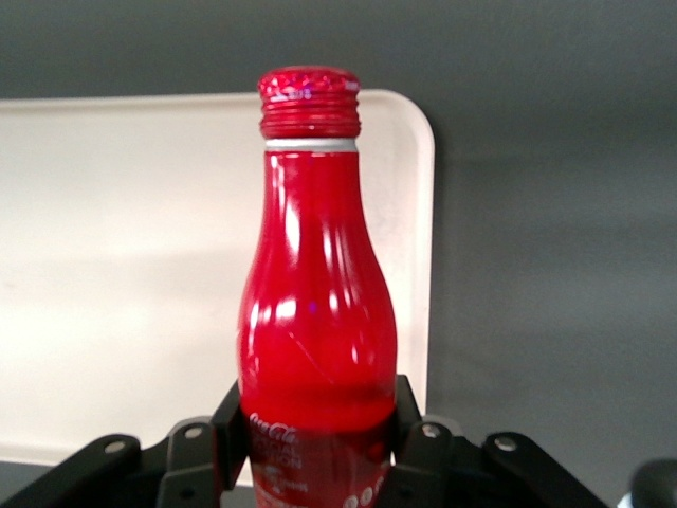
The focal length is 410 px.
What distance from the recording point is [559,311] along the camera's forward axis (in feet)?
0.84

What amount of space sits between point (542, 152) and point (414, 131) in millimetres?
79

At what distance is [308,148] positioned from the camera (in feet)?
0.34

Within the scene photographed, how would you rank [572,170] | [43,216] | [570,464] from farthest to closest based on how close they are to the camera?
1. [43,216]
2. [570,464]
3. [572,170]

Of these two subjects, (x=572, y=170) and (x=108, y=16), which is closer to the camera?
(x=572, y=170)

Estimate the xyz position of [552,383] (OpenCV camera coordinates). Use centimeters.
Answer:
(13.6, 8.4, 26.3)

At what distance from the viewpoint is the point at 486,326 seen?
0.865 ft

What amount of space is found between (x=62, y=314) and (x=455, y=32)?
33.3 cm

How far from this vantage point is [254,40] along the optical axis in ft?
0.85

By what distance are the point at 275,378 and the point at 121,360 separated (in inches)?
9.48

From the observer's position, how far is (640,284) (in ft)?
0.82

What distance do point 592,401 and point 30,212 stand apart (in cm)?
41.0

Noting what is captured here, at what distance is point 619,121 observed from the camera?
0.24 m

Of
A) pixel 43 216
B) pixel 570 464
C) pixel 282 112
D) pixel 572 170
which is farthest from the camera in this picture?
pixel 43 216

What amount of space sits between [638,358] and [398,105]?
0.719 feet

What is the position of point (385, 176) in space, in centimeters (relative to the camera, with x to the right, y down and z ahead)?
(2.7, -5.0, 25.8)

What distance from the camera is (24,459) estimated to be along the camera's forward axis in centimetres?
32.1

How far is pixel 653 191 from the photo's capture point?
0.792 feet

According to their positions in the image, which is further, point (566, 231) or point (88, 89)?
point (88, 89)

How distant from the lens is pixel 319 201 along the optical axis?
104mm

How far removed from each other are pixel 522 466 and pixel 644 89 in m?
0.24

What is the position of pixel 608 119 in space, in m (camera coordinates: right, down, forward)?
(0.158, -0.081, 0.240)
